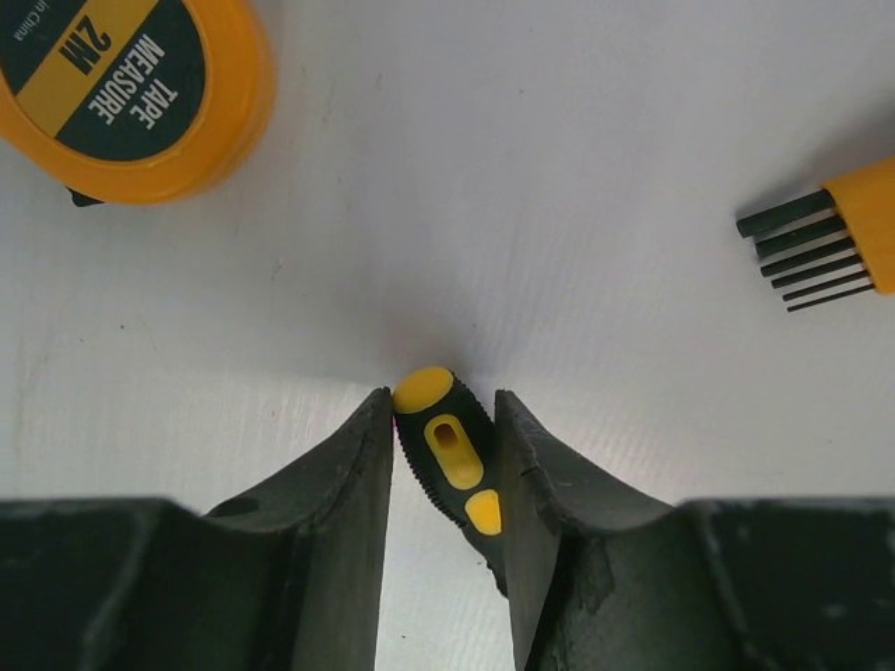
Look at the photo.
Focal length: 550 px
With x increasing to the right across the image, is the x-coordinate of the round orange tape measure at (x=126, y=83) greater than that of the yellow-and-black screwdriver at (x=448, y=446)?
No
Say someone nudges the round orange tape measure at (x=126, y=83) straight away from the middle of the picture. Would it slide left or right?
Left
